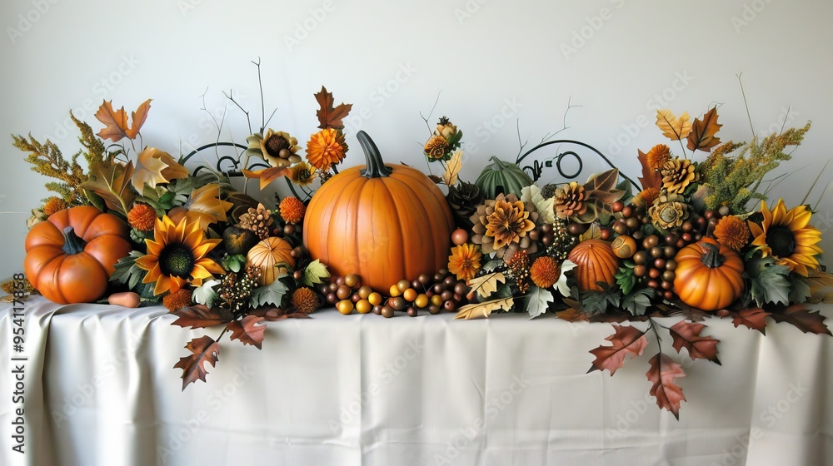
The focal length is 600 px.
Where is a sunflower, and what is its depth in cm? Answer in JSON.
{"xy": [177, 255], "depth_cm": 115.0}
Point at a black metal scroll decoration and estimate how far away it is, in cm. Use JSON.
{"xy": [560, 157], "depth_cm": 139.7}
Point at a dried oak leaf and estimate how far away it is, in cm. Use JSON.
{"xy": [665, 383], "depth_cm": 99.3}
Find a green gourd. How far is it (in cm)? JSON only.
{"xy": [502, 179], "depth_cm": 125.7}
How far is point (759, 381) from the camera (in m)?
1.048
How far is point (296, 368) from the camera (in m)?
1.077
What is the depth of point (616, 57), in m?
1.393
